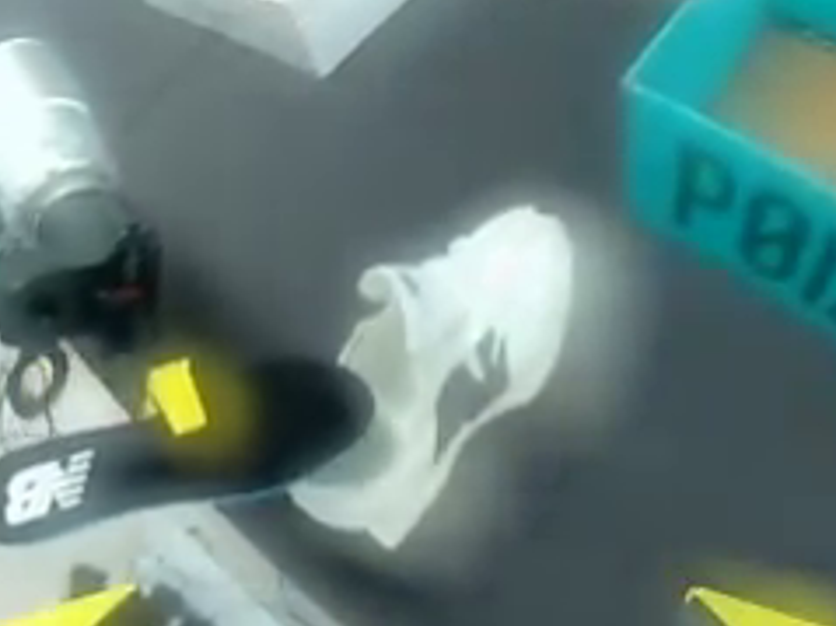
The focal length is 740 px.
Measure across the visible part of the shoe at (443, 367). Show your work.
True span ≈ 26.0 cm
Edge pixels: (385, 543), (493, 217)
Span in the image = √((493 - 385)² + (543 - 217)²) = 343 px
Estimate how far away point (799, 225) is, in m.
0.450
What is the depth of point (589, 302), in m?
0.579
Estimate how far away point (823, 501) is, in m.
0.471
